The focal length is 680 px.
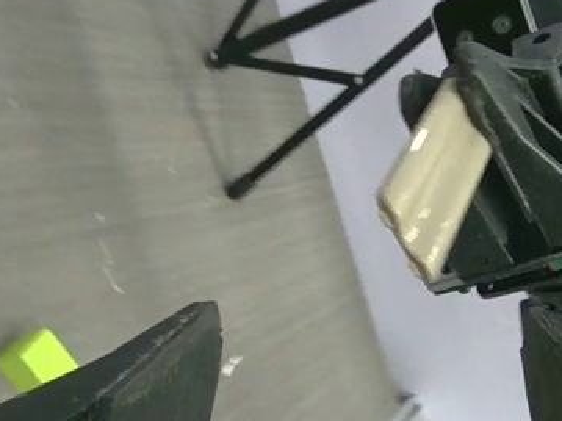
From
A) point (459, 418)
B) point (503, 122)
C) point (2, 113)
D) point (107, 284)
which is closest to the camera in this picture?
point (503, 122)

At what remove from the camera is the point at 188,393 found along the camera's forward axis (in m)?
0.127

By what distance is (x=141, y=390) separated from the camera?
0.103 m

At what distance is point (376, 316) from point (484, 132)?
67.4 centimetres

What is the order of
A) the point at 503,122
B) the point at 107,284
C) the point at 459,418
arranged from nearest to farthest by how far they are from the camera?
the point at 503,122 < the point at 107,284 < the point at 459,418

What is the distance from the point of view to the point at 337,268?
775mm

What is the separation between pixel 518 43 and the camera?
0.259 meters

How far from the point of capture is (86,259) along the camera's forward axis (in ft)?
1.562

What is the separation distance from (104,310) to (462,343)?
1.560ft

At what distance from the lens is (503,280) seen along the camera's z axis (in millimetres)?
224

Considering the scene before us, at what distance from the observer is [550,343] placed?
0.378 ft

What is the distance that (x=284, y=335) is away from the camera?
2.110 feet

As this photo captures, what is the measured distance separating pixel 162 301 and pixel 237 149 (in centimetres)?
19.9

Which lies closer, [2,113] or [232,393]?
[2,113]

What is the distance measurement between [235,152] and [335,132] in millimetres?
202

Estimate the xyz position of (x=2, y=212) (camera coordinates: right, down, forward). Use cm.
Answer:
(-16.5, 0.2, 43.3)

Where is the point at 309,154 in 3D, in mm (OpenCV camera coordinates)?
(36, -65, 795)

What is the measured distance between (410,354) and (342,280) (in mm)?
145

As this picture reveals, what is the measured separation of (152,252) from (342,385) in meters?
0.280

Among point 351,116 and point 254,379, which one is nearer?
point 254,379

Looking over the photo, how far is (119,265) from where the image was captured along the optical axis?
49.9 centimetres

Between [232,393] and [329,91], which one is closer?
[232,393]

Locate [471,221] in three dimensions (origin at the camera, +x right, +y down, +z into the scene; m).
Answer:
(0.058, 0.003, 0.200)
